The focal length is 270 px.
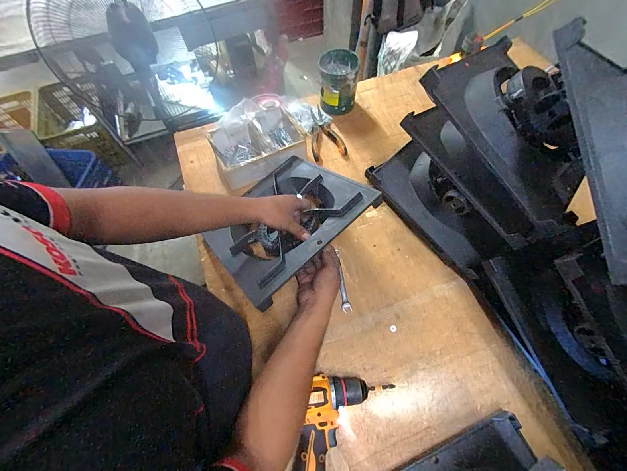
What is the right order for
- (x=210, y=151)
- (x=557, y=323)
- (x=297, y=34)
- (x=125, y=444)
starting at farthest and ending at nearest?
(x=297, y=34) → (x=210, y=151) → (x=557, y=323) → (x=125, y=444)

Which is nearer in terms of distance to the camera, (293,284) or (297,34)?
(293,284)

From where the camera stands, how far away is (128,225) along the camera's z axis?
39.6 cm

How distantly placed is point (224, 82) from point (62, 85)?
3.124ft

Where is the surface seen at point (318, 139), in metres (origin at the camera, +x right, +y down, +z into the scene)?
(0.015, -0.267, 0.762)

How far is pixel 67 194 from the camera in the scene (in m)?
0.348

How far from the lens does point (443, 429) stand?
1.559 ft

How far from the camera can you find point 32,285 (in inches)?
9.96

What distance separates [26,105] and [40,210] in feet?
6.850

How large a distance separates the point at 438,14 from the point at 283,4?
1.617 m

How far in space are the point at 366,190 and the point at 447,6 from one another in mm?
1132

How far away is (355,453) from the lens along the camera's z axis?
1.523 ft

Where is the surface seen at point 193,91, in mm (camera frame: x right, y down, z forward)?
(-819, -985, 1878)

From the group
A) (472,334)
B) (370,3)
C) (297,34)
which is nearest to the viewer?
(472,334)

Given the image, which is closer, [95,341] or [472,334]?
[95,341]

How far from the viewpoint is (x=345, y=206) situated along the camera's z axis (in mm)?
506

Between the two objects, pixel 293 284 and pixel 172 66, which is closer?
pixel 293 284

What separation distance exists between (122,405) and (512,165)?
0.581 m

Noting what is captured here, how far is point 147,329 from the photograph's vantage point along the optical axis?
26.8cm

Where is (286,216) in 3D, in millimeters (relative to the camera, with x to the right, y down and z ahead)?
(-52, -36, 525)

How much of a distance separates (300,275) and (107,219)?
13.01 inches

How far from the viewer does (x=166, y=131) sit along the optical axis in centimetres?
166.2

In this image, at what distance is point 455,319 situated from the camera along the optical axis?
0.556 meters
